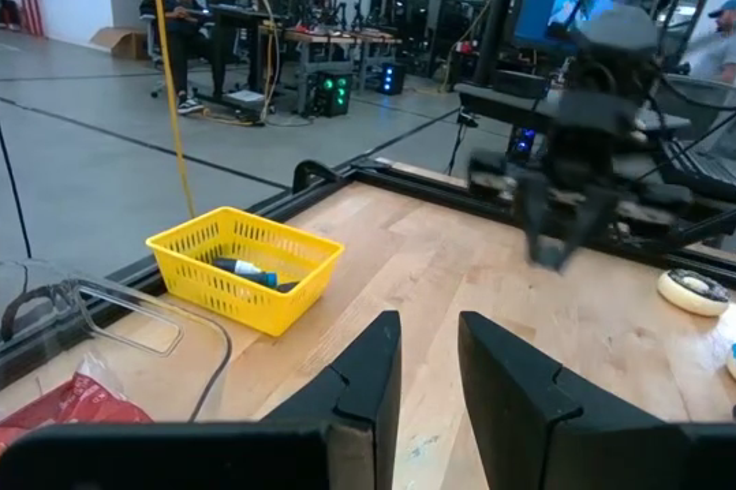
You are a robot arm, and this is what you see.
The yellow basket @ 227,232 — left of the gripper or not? yes
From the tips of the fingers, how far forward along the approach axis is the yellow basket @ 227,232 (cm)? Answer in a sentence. Measured along the approach axis, the fingertips are short of the yellow basket @ 227,232 by 36.5 centimetres.
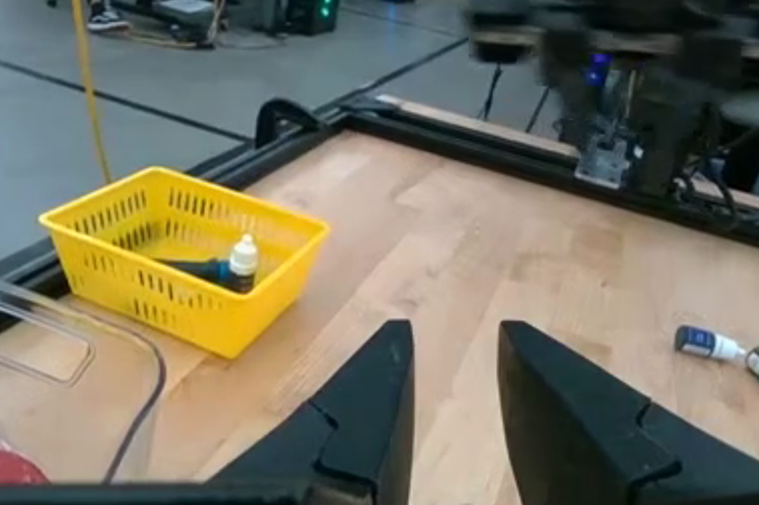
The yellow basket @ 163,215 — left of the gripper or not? yes
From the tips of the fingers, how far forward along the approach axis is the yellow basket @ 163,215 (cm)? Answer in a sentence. Measured along the approach axis, the fingertips are short of the yellow basket @ 163,215 by 36.6 centimetres.
